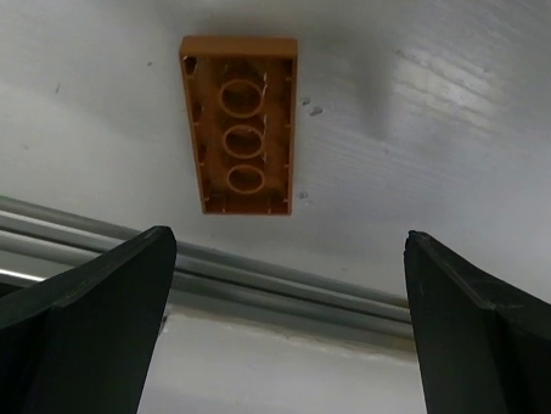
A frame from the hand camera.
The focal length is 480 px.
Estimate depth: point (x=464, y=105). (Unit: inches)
5.9 in.
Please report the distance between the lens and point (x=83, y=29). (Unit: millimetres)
135 mm.
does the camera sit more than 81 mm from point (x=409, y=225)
Yes.
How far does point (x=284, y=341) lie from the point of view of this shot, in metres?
0.251 m.
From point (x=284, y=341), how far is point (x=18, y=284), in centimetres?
12.7 cm.
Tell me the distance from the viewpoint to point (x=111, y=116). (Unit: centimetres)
15.7 cm.
